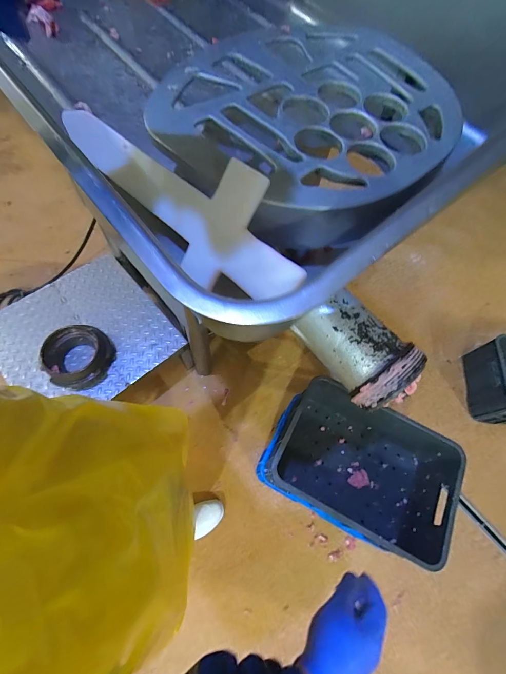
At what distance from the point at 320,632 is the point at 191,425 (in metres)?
1.086

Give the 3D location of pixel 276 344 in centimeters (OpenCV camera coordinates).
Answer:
(11.8, 3.7, 153.0)

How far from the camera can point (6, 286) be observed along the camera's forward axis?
5.319 ft

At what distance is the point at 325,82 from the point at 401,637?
164.0 centimetres

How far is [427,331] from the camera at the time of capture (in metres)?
1.677

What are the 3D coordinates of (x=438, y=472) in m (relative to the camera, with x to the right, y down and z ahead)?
(0.602, 0.440, 1.007)

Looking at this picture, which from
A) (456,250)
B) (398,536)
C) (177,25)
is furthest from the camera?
(456,250)

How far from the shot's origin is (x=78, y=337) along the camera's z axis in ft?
3.852

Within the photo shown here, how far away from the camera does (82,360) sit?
3.998 ft

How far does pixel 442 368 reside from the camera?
158.4cm

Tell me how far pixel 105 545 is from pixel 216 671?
0.687 ft

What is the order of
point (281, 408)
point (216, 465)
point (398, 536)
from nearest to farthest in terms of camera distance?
point (398, 536)
point (216, 465)
point (281, 408)

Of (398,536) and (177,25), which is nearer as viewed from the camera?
(177,25)

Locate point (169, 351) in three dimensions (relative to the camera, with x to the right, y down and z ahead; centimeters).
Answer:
(-33.4, 5.6, 124.2)

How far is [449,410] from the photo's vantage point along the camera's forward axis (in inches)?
58.39

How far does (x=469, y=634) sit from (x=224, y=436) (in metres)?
1.138

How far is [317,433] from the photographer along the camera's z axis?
1.152 meters

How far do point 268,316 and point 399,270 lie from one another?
182.6 centimetres

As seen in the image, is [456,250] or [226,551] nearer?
[226,551]

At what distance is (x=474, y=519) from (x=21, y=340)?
78.03 inches

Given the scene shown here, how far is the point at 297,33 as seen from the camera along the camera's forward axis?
493 millimetres

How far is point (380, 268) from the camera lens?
1818 millimetres
